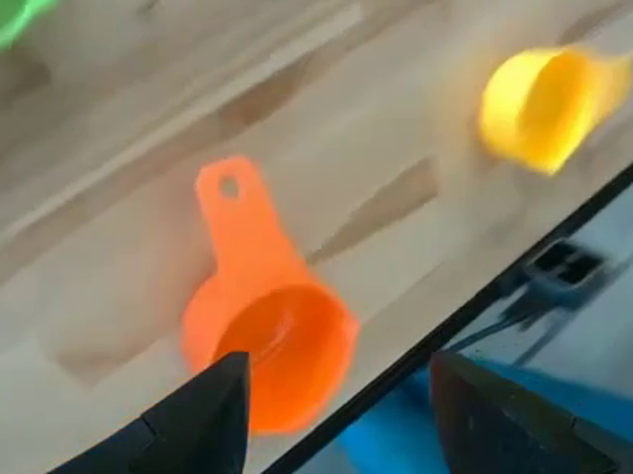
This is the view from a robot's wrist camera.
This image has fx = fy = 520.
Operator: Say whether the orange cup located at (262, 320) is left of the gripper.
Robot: yes
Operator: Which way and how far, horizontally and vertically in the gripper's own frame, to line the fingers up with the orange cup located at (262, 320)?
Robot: 32 mm left, 65 mm down
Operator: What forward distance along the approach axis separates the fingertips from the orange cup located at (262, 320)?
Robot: 177 mm
